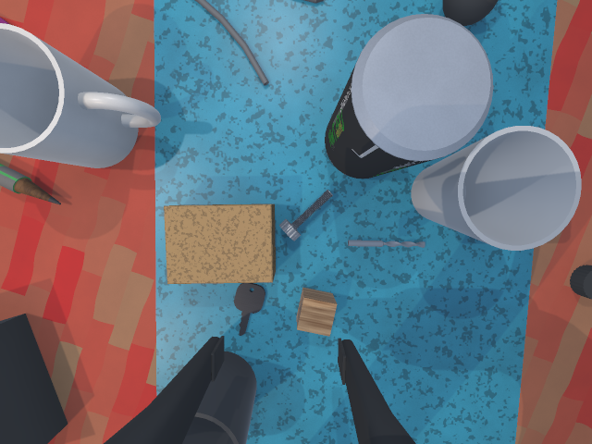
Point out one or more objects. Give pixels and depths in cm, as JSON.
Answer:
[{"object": "cup", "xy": [503, 189], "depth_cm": 21.2}, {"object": "can", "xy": [410, 97], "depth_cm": 12.9}, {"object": "key", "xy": [248, 302], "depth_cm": 25.7}, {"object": "cube", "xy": [315, 312], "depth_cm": 23.3}, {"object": "mug", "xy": [226, 405], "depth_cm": 20.2}, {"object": "box", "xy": [220, 243], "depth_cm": 21.7}]

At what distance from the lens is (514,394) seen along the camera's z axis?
10.60 inches

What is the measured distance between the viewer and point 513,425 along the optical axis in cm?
27.2

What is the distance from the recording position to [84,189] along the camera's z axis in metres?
0.25

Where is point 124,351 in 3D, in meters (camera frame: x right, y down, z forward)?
(-0.158, 0.120, 0.263)

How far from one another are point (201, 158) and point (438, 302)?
0.25m

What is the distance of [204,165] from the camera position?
250 millimetres

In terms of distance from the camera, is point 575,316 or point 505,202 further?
point 575,316

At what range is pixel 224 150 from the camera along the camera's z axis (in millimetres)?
250

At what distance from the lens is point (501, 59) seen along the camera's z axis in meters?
0.25

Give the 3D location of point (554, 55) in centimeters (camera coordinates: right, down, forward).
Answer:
(22.3, -14.3, 24.6)

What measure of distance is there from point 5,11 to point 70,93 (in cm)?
16.2

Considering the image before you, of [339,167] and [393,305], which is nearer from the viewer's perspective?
[339,167]

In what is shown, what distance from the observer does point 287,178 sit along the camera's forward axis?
0.25 meters

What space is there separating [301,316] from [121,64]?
0.858 feet

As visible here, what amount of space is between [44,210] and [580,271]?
0.48 metres

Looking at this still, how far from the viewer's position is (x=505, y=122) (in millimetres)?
250

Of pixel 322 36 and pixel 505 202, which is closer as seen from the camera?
pixel 505 202
